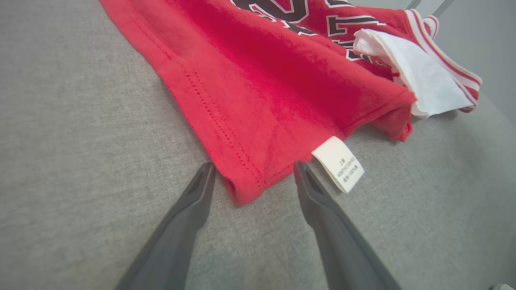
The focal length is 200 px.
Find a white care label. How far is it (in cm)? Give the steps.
Location: (337, 163)
Edge pixels: (324, 143), (355, 184)
Size in pixels = √((355 − 324)² + (184 − 143)²) = 51 px
Actual size ≈ 3.0 cm
Depth = focal length × actual size / size in pixels = 200 × 3.0 / 51 = 11.8 cm
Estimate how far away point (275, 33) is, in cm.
13.0
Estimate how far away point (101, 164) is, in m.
0.087
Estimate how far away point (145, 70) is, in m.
0.121
